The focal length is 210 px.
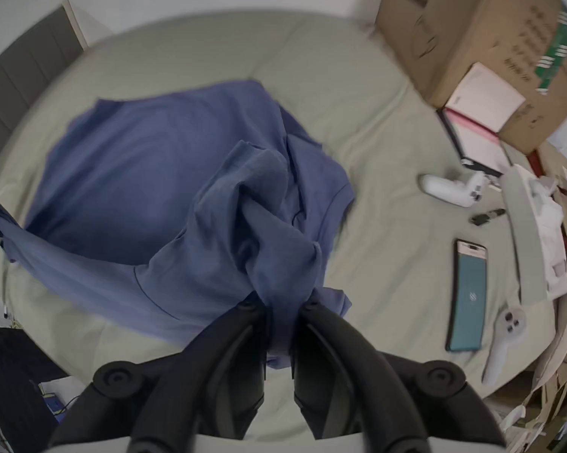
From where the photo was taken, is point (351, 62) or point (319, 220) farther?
point (351, 62)

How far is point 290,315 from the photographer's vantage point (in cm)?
9.5

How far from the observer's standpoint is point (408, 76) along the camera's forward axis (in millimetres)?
409

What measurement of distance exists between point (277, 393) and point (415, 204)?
30.0 cm

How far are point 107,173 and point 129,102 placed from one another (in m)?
0.177

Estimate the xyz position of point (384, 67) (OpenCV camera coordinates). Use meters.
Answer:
(0.265, -0.398, 0.407)

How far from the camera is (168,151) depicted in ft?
0.907

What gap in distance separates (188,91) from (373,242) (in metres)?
0.389

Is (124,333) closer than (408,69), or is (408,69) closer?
(124,333)

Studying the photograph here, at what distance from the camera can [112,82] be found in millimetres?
356

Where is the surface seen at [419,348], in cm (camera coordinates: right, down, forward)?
(16.9, 15.7, 20.9)

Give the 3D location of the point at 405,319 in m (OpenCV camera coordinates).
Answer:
(0.148, 0.116, 0.222)

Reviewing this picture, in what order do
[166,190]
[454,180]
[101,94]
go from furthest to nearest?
[101,94] → [454,180] → [166,190]

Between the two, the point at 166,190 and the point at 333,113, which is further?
the point at 333,113

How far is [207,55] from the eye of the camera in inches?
15.15

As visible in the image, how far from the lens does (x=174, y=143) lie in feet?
0.919

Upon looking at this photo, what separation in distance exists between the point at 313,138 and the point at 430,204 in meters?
0.205

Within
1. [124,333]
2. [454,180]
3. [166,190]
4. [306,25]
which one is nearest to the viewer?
[124,333]

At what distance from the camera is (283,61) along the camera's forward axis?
1.235 ft

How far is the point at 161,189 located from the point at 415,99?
539 millimetres

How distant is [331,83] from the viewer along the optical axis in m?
0.355

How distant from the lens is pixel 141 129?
28.2cm

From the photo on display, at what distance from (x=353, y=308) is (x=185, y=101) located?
402mm
